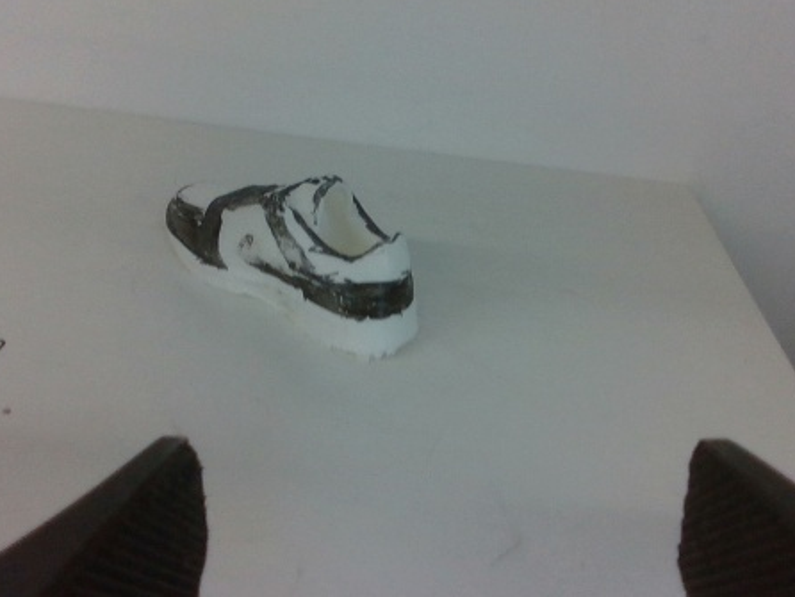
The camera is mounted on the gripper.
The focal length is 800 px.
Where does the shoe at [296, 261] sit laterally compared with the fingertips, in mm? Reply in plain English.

The lateral move that lines the hand up with the shoe at [296, 261] is 59 millimetres left.

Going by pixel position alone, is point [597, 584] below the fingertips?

Yes.

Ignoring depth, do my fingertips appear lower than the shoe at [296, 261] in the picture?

Yes.

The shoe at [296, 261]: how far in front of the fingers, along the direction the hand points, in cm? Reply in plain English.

Along the tool axis, the shoe at [296, 261] sits beyond the tool tip by 26.3 centimetres.

